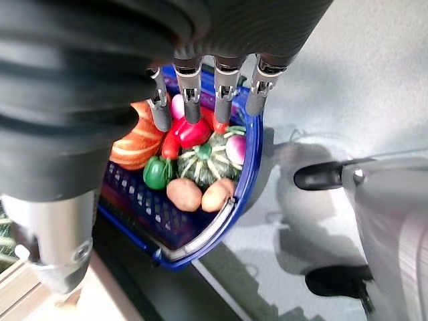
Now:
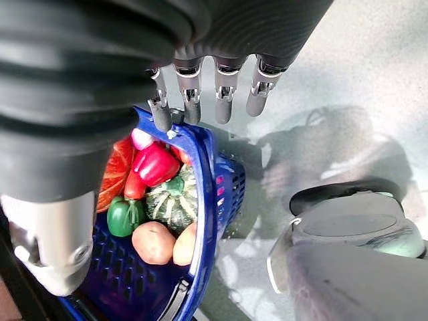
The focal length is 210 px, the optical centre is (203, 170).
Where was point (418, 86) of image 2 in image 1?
[407, 87]
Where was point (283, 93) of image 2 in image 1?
[297, 84]
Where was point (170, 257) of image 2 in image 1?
[199, 205]
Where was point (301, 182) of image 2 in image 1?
[306, 160]
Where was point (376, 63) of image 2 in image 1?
[375, 65]
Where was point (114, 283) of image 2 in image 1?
[157, 218]
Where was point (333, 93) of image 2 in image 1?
[338, 87]
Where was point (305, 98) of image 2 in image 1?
[315, 89]
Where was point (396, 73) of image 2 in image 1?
[391, 74]
